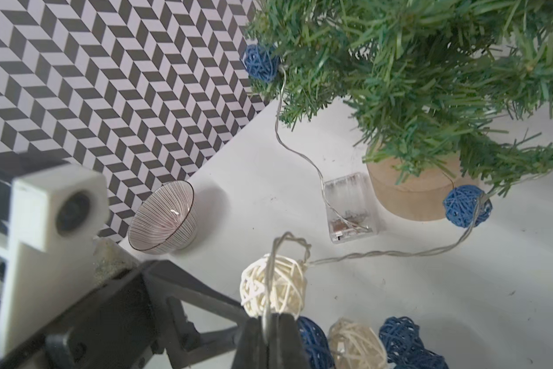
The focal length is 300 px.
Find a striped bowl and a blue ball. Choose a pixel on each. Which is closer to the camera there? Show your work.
Striped bowl: at (158, 225), depth ≈ 46.5 cm
Blue ball: at (261, 62), depth ≈ 23.5 cm
Depths: 23.5 < 46.5
Closer to the camera: blue ball
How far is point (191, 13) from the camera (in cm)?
52.5
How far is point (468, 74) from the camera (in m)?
0.171
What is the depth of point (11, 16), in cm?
40.3
